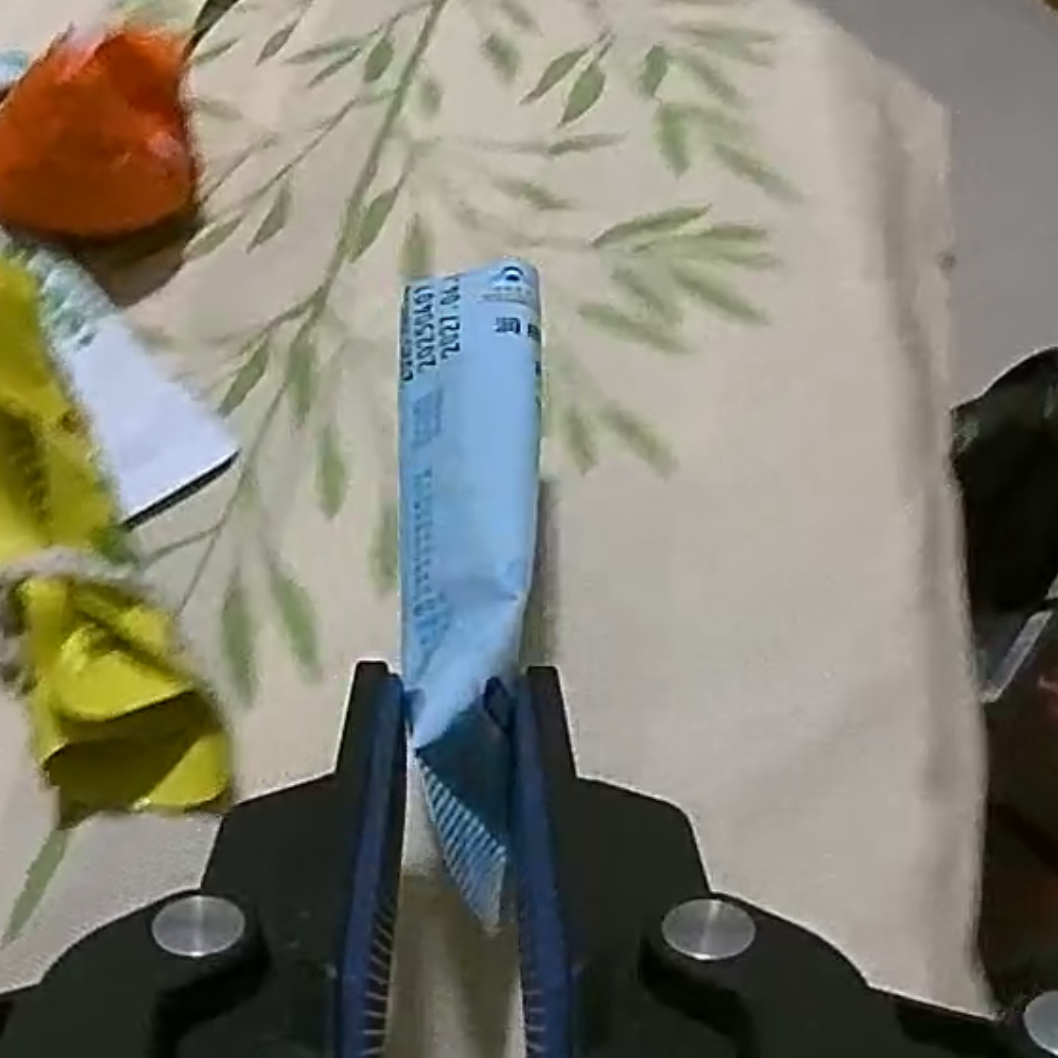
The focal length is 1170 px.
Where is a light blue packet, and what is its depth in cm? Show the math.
Location: (470, 485)
Endpoints: (400, 594), (534, 594)
Span in the image = 534 - 400 = 134 px
Real span: about 1.5 cm
Distance from the camera = focal length * real span / span in the image = 1170 * 1.5 / 134 = 13.1 cm
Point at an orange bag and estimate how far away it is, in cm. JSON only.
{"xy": [86, 139], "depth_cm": 20.0}
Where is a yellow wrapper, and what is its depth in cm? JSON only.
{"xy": [63, 523], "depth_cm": 15.3}
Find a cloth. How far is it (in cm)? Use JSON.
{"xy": [650, 144], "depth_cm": 23.3}
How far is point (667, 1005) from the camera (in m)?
0.072
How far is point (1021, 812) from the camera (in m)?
0.326
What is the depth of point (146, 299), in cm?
21.1
